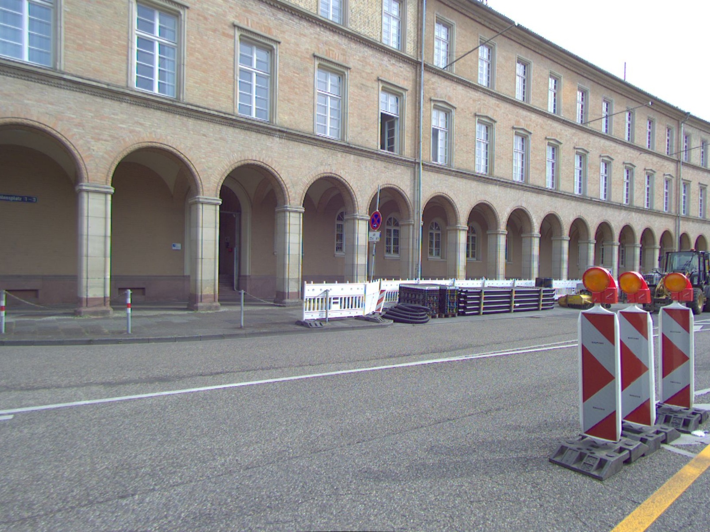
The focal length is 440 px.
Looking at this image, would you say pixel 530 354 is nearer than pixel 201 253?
Yes

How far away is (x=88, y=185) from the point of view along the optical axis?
1148cm

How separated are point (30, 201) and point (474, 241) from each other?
21.9m

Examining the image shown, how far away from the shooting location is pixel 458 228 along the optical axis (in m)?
21.0

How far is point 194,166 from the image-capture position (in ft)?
43.6

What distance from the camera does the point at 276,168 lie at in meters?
15.0

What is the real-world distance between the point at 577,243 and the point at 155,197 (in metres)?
25.1

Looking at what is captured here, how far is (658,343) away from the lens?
15.8 feet

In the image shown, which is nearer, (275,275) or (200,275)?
(200,275)

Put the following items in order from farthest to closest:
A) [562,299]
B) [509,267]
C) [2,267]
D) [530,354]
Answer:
[509,267] > [562,299] > [2,267] > [530,354]

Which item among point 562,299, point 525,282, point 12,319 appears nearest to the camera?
point 12,319

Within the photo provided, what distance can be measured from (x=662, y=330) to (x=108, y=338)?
9.16 metres

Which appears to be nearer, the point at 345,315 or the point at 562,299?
the point at 345,315

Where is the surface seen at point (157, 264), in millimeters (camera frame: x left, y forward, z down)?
(7109, 15626, -32)

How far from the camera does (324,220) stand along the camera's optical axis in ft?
65.9

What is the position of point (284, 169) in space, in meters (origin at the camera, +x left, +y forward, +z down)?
(2.45, 15.21, -3.23)

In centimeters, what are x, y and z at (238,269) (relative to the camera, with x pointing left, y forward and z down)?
(475, 1781, 14)

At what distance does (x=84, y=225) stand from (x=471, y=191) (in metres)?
16.5

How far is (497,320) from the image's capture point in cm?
1359

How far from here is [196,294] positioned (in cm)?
1342

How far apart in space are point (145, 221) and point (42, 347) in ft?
27.6

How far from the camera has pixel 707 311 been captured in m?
17.5

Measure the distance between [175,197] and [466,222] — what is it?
16.8 m
